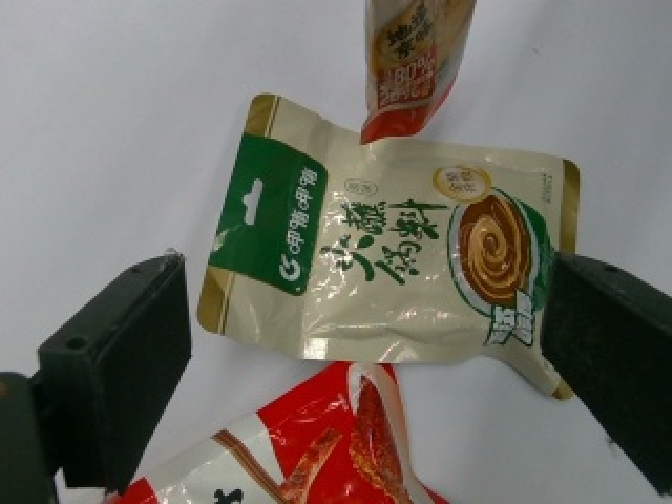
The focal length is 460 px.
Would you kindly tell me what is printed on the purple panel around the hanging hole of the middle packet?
The panel around the hanging hole is actually green, and it has a white logo and white Chinese characters on it.
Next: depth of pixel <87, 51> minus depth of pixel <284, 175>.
5.7 cm.
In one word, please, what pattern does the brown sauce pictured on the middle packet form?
Swirl
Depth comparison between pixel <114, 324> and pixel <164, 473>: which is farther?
Pixel <164, 473>.
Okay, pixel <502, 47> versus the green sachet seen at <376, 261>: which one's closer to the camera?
The green sachet seen at <376, 261>.
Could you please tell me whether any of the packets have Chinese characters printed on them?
Yes, they do.
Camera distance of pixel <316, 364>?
22.1 cm.
